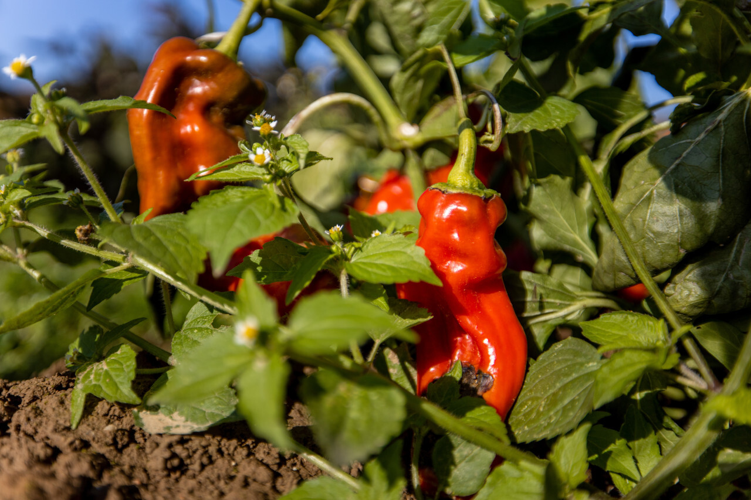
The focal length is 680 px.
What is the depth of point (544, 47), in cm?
35.4
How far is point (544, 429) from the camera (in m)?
0.267
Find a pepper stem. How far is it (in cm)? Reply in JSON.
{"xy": [466, 160], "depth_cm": 31.1}
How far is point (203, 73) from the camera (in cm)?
36.2
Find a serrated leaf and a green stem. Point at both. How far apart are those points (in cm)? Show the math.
Serrated leaf: at (333, 323), depth ≈ 19.5 cm
Green stem: at (95, 315), depth ≈ 30.0 cm
Gap across the image ≈ 11.1 cm
Depth gap = 30.0 − 19.5 = 10.5 cm
Total distance = √(gap across the image² + depth gap²) = √(11.1² + 10.5²) = 15.3 cm
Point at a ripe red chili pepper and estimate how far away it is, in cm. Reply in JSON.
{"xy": [466, 288], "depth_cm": 30.4}
